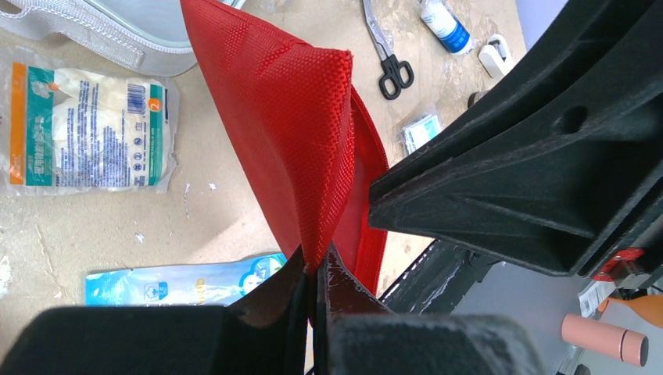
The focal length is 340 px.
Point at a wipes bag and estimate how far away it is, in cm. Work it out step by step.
Location: (88, 123)
Edge pixels: (89, 71), (89, 190)
Size in pixels = 190 - 71 = 119 px
Physical size ~ 8.7 cm
Depth = focal length * physical size / size in pixels = 340 * 8.7 / 119 = 24.9 cm
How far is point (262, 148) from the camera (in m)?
0.108
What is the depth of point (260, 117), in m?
0.095
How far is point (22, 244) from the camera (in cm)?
23.0
